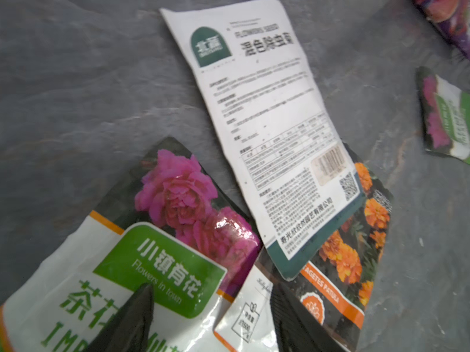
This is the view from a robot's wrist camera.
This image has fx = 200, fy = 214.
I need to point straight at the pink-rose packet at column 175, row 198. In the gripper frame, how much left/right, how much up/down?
2.0cm left; 3.0cm up

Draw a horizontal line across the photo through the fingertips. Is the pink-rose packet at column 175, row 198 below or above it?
above

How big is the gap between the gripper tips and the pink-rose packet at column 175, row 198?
4.6cm

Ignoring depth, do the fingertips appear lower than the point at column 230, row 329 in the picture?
no

